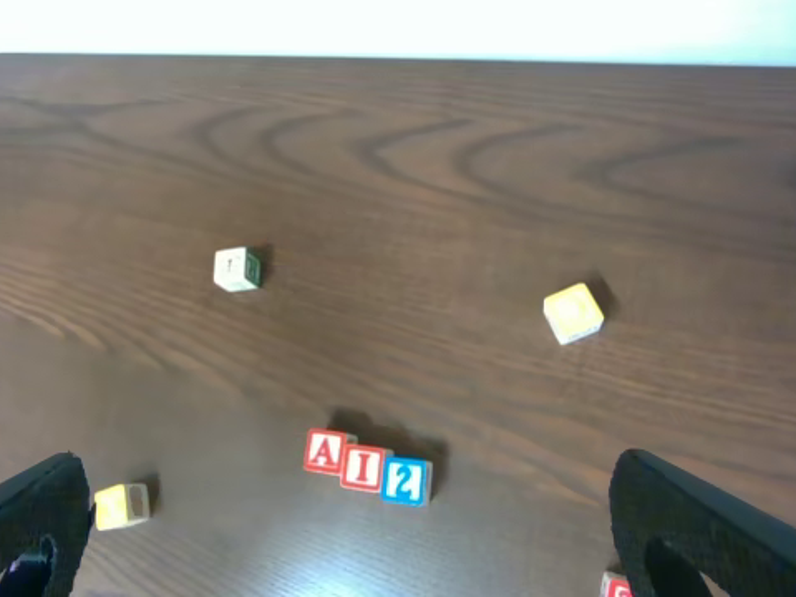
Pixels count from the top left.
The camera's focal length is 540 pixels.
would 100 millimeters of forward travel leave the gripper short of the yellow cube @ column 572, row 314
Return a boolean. True
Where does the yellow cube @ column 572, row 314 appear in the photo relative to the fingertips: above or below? Above
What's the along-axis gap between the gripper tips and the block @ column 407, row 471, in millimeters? 218
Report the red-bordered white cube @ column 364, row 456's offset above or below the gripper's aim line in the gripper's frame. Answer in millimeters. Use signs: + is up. -194
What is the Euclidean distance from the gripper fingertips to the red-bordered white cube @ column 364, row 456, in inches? 11.9
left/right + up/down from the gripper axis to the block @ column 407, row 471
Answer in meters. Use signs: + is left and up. [-0.044, -0.195]
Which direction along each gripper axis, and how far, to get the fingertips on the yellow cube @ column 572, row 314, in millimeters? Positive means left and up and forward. [-158, -94, 261]
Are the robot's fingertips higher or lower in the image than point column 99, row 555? Higher
